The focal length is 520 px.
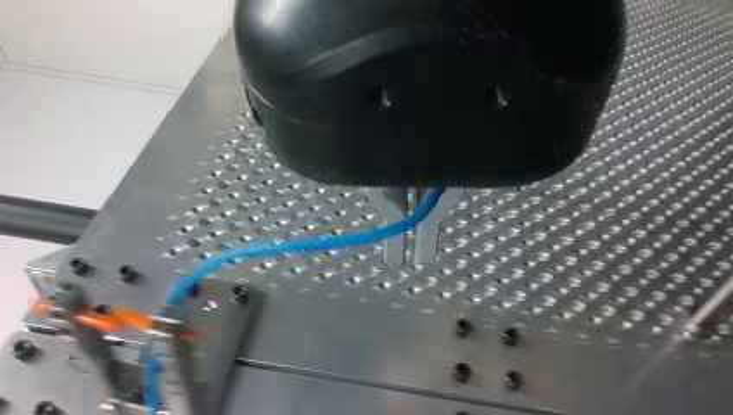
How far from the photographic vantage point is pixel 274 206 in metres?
0.387

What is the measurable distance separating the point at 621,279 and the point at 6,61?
1899 millimetres

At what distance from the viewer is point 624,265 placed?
385 millimetres

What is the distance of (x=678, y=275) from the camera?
38.5 cm

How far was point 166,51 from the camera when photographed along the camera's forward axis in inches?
60.83

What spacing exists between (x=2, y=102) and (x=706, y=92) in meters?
1.753

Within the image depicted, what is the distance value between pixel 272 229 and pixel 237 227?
0.025 metres

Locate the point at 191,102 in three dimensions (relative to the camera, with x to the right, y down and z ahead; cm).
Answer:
(-15.8, -10.2, 46.4)

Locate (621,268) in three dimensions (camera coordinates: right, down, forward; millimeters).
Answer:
(183, 36, 385)

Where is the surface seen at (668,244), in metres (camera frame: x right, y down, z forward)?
(0.228, 0.020, 0.405)

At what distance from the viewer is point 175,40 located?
1517 millimetres

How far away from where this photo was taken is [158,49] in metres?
1.541

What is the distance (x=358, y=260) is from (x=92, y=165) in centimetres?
128.6

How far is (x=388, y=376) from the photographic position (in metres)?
0.303

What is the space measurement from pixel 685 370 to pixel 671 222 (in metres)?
0.140

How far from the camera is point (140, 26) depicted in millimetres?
1495

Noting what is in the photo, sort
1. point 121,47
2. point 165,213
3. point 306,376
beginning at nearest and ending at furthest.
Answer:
1. point 306,376
2. point 165,213
3. point 121,47

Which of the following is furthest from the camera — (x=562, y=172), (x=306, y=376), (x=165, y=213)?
(x=562, y=172)

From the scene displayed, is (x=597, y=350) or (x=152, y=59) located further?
(x=152, y=59)

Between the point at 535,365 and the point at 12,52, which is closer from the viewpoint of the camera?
the point at 535,365

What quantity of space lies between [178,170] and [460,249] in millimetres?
221

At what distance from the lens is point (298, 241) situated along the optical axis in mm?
365

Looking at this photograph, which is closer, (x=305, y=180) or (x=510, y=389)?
(x=510, y=389)
